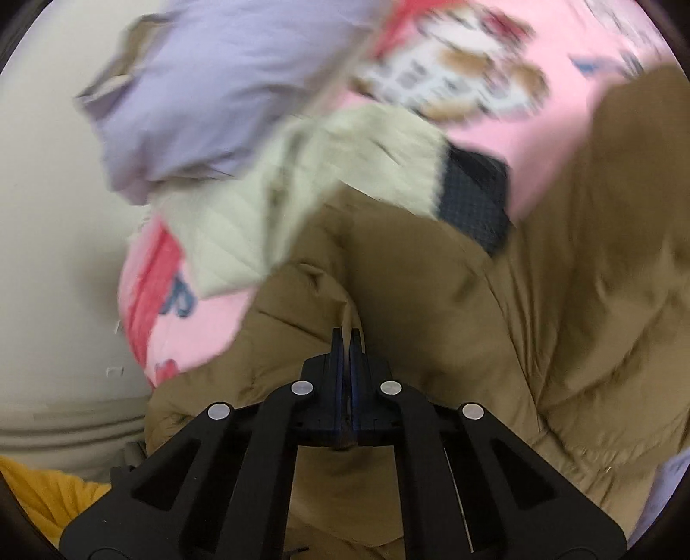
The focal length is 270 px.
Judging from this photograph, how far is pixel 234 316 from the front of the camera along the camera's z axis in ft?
0.957

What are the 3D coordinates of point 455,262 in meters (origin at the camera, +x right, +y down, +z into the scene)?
(0.059, -0.006, 0.130)

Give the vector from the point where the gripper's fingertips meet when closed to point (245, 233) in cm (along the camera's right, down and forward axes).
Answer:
(-9.7, -7.7, 11.8)

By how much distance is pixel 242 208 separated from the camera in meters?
0.239

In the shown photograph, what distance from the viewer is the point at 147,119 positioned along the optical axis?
174 mm

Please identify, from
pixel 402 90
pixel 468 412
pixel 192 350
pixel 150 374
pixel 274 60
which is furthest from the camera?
pixel 150 374

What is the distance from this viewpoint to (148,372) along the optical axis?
0.397 metres

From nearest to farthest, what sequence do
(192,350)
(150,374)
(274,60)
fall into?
(274,60) < (192,350) < (150,374)

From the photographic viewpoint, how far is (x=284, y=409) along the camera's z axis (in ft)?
0.222

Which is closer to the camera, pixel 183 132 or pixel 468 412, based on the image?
pixel 468 412

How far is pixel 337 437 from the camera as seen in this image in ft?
0.212

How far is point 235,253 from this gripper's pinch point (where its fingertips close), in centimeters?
17.5

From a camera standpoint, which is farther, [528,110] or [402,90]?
[402,90]

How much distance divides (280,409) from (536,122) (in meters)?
0.303

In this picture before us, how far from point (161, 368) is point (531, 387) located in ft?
1.650

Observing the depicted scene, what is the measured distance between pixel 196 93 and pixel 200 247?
0.167 meters

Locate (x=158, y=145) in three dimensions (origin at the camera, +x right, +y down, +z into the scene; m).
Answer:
(-0.175, -0.122, 0.183)

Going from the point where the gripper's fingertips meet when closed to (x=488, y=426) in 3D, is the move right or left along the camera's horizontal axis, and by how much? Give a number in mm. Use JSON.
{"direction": "right", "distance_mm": 39}

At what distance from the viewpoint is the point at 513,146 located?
0.615 ft

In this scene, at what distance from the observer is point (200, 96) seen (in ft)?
0.557

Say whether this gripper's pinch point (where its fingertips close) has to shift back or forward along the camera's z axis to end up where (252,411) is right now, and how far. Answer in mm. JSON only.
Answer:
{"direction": "back", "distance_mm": 59}

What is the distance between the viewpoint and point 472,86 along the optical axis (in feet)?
0.672

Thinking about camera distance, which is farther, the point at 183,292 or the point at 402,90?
the point at 183,292

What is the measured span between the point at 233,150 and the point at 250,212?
63 mm

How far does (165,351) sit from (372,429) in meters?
0.437

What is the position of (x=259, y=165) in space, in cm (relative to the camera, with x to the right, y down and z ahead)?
(-7.9, -10.4, 22.8)
